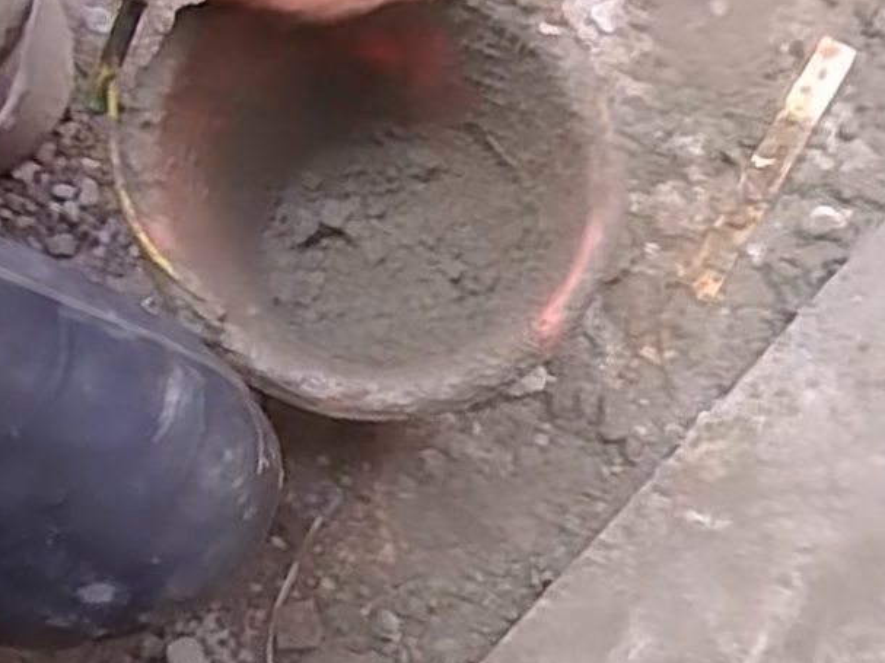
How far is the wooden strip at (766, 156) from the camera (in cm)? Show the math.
Edge pixels: (842, 42), (694, 295)
Actual size ≈ 22.7 cm
Size in the image = √((842 - 694)² + (295 - 42)²) = 293 px
Focal length ≈ 990 px
Depth = focal length × actual size / size in the image = 990 × 22.7 / 293 = 76.7 cm
